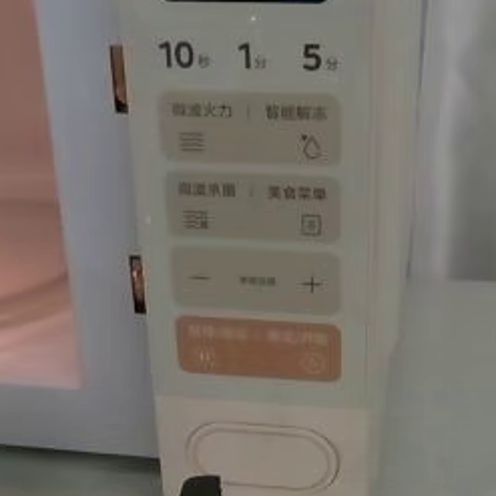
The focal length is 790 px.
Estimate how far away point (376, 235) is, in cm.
26.4
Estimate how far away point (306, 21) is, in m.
0.237
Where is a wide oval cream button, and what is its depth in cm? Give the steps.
Location: (252, 454)
Edges: (187, 449), (339, 462)
Size in the image = √((339 - 187)² + (462 - 449)²) = 153 px
True size ≈ 5.8 cm
Distance from the camera = focal length · true size / size in the image = 790 · 5.8 / 153 = 29.9 cm
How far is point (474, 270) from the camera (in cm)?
63.1
